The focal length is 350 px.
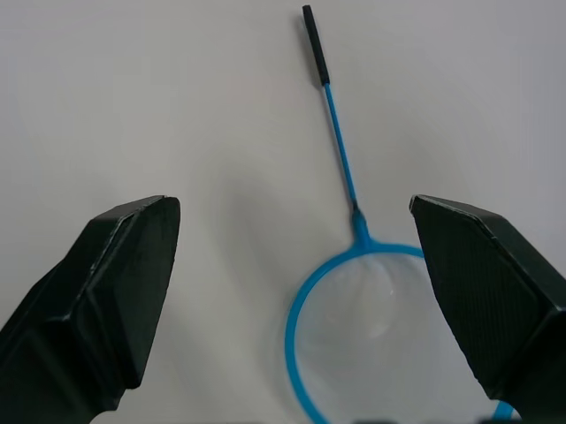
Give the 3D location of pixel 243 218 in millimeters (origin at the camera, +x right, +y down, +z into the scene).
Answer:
(-16, 3, 147)

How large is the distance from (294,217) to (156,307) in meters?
0.08

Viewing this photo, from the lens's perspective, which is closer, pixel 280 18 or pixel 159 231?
pixel 159 231

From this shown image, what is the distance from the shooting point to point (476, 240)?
2.73 inches

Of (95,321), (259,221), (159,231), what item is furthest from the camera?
(259,221)

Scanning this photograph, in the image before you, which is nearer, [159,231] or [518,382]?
[518,382]

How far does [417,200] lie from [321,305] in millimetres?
70

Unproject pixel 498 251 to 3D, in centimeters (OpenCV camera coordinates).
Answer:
(4.1, 0.8, 6.4)

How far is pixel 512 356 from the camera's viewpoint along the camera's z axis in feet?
0.20

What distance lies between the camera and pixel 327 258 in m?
0.15

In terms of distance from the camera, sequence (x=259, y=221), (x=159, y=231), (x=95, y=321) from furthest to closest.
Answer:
(x=259, y=221) > (x=159, y=231) > (x=95, y=321)

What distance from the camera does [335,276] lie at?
148 millimetres

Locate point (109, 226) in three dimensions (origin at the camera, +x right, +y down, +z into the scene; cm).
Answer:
(-3.3, 0.3, 6.7)

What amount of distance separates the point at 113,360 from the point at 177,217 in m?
0.04

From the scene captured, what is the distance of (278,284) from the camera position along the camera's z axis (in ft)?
0.48

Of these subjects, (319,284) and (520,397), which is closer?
(520,397)

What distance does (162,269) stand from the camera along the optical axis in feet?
0.27

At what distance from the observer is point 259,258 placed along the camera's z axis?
0.482 ft

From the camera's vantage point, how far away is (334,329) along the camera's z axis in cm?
14.7

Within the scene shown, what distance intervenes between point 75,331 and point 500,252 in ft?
0.24

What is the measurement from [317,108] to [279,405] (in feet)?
0.41

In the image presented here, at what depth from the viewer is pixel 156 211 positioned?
0.259 ft

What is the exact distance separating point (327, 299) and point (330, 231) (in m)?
0.03
